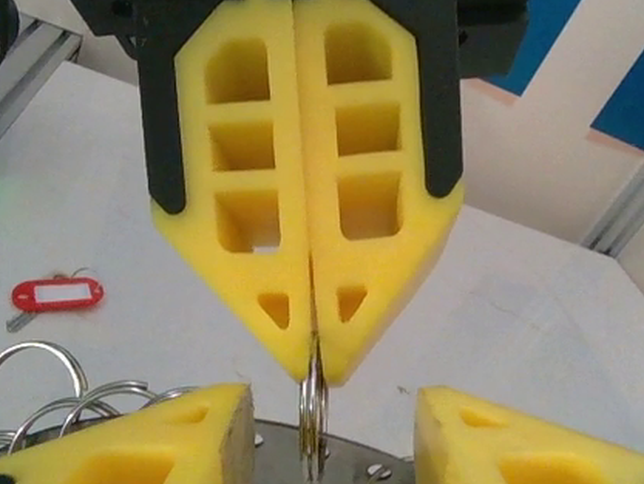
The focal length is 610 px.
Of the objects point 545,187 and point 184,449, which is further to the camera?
point 545,187

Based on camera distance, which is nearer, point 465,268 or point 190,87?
point 190,87

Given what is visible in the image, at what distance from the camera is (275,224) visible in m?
0.11

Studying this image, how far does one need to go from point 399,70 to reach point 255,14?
25mm

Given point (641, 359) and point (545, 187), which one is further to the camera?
point (545, 187)

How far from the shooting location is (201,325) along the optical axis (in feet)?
1.26

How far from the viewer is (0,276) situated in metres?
0.35

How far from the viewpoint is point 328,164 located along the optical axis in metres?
0.10

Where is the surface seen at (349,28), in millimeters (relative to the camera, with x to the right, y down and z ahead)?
(4, -34, 94)

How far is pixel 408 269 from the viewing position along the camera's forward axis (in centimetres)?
9.7

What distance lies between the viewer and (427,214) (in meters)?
0.10

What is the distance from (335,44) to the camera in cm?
9.6

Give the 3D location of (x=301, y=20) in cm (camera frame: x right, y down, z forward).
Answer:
(-0.3, -3.5, 9.3)

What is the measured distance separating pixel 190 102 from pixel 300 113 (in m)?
0.02

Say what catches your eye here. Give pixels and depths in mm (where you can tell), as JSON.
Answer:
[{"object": "keyring", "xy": [314, 421]}, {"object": "red tag", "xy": [56, 294], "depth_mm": 347}]

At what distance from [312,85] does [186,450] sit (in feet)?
0.18

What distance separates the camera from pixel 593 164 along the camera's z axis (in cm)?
79.3
